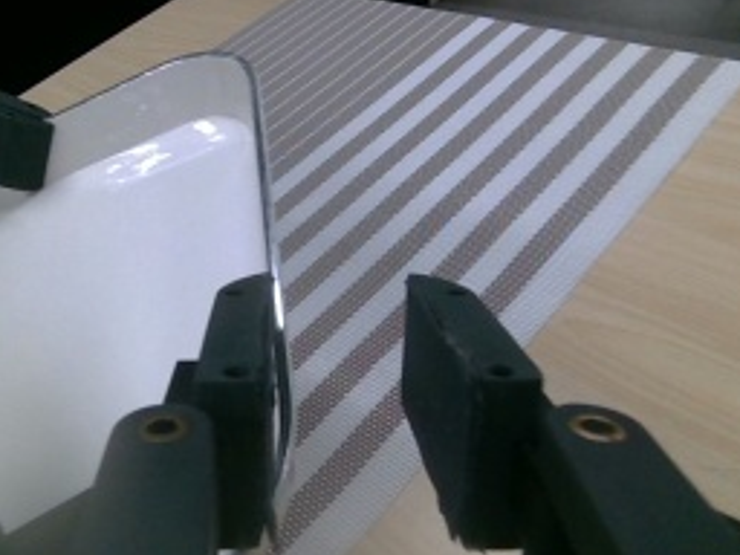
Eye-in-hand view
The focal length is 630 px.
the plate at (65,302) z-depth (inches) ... 6.8
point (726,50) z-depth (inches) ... 56.2
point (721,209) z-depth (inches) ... 10.3
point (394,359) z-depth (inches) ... 9.1
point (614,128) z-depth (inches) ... 11.9
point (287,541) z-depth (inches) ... 7.5
